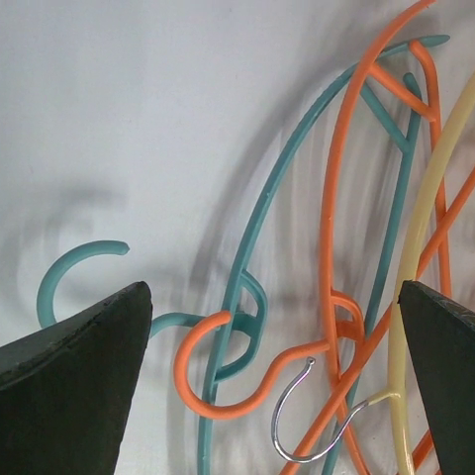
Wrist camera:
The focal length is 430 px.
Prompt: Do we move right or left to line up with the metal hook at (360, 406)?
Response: right

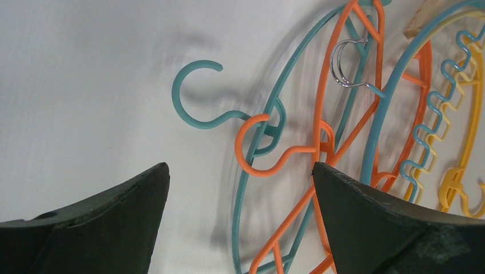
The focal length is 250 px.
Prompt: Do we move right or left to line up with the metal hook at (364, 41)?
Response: right

